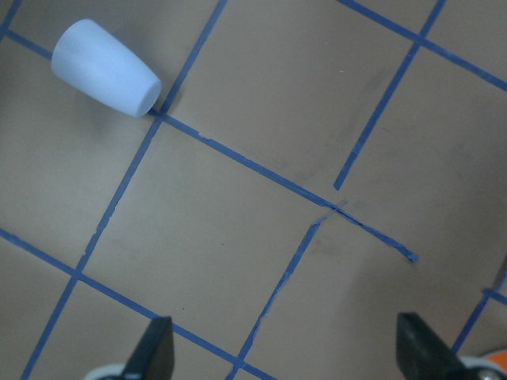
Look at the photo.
the cup at x=90, y=59 aperture needed (centimeters)	7.1
the cup at x=90, y=59 depth value (centimeters)	40.7
